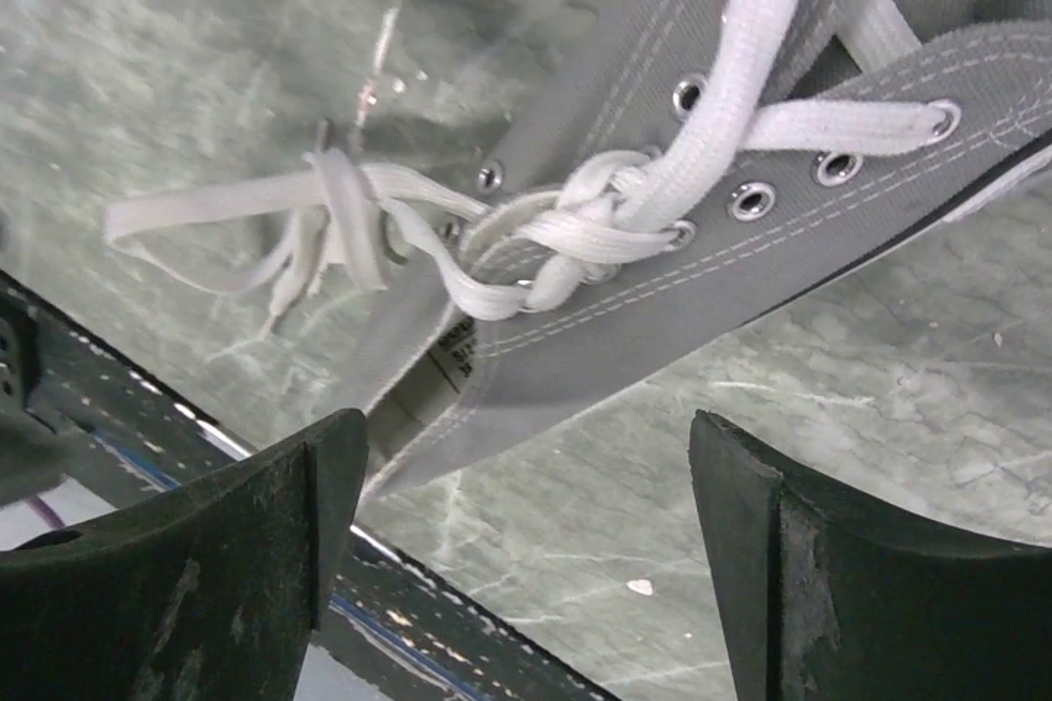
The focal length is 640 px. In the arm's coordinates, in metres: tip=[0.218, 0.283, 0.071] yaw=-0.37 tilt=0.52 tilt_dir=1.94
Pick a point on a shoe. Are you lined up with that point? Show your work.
Shoe: at (756, 135)
Spot straight below the gripper: (550, 393)
Gap right in the picture ≈ 0.042 m
Gap up in the picture ≈ 0.068 m
Picture right, in the arm's axes = (cos(yaw), sin(yaw)) = (cos(-0.37), sin(-0.37)) = (0.932, -0.362)
Picture up, in the arm's axes = (-sin(yaw), cos(yaw)) = (0.362, 0.932)
Move = gap right · picture right + gap up · picture up = 0.042 · (0.932, -0.362) + 0.068 · (0.362, 0.932) = (0.064, 0.048) m
New position = tip + move = (0.218, 0.283) + (0.064, 0.048) = (0.282, 0.331) m
Distance to move = √(0.064² + 0.048²) = 0.080 m
Lined up (within 0.02 m)? 0.080 ≥ 0.02, so no
